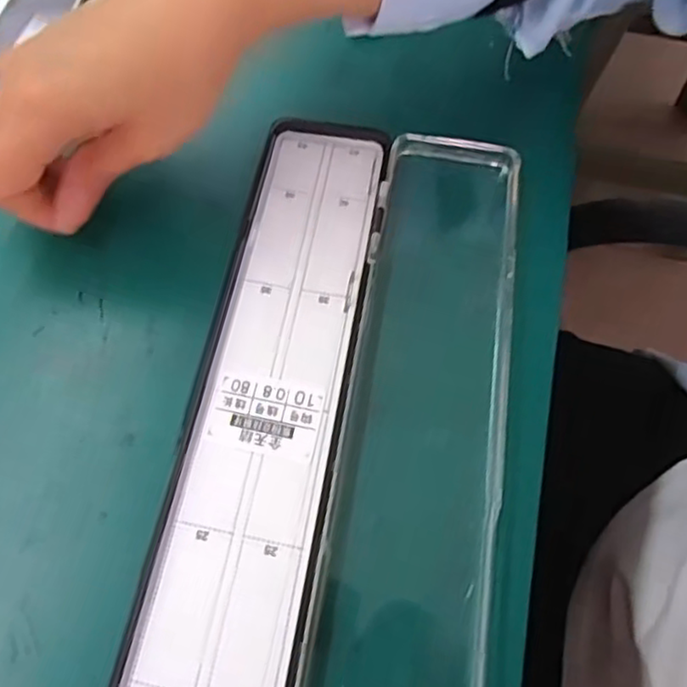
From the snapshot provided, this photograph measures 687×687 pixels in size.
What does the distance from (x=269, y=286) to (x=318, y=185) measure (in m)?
0.059

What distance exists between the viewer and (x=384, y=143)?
30.7 cm

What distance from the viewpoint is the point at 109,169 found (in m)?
0.261

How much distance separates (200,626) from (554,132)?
0.288m

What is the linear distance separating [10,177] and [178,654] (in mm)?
178

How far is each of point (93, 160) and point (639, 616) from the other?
0.325 metres

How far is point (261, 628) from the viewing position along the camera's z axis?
211 millimetres

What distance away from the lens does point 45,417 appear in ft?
0.791

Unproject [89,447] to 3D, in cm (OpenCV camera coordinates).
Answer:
(-9.5, 3.8, 23.5)

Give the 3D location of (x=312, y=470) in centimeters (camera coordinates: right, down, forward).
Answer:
(-1.3, 4.5, 23.7)

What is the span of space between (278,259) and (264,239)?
0.041 feet

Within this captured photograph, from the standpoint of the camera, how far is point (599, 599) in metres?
0.368

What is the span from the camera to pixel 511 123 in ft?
1.167

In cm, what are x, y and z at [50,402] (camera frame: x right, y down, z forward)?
(-11.4, 2.3, 24.4)

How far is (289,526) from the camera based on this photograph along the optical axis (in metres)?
0.225

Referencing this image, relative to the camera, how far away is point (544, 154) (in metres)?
0.354

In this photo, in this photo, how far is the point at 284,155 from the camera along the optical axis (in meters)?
0.304
